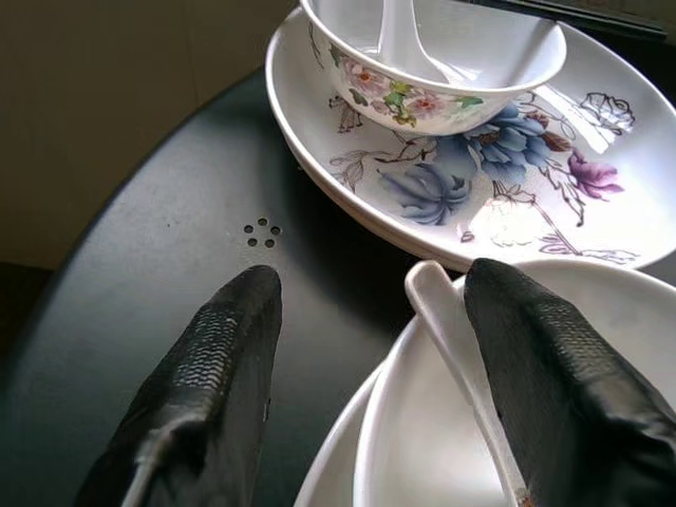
Prompt: What's the camera's distance to the white ceramic spoon at (450, 338)?
1) 25 millimetres
2) 52 millimetres
3) 109 millimetres
Response: 3) 109 millimetres

Prompt: What's the camera's distance to the spot at pixel (483, 27)?
1) 223 millimetres
2) 132 millimetres
Response: 1) 223 millimetres

Prompt: What's the camera's distance to the spot at pixel (402, 118)?
1) 316 millimetres
2) 117 millimetres
3) 71 millimetres
4) 192 millimetres
Response: 4) 192 millimetres

Prompt: What's the camera's distance to the spot at pixel (176, 203)?
1) 345 millimetres
2) 186 millimetres
Response: 2) 186 millimetres

Prompt: What's the camera's distance to the spot at pixel (499, 117)?
1) 245 millimetres
2) 492 millimetres
Response: 1) 245 millimetres

Prompt: What's the camera's distance to the spot at pixel (490, 246)?
1) 72 millimetres
2) 191 millimetres
3) 117 millimetres
4) 44 millimetres
Response: 2) 191 millimetres

Prompt: What's the distance from my viewpoint to the spot at pixel (533, 20)?
1) 216 millimetres
2) 320 millimetres
Response: 1) 216 millimetres

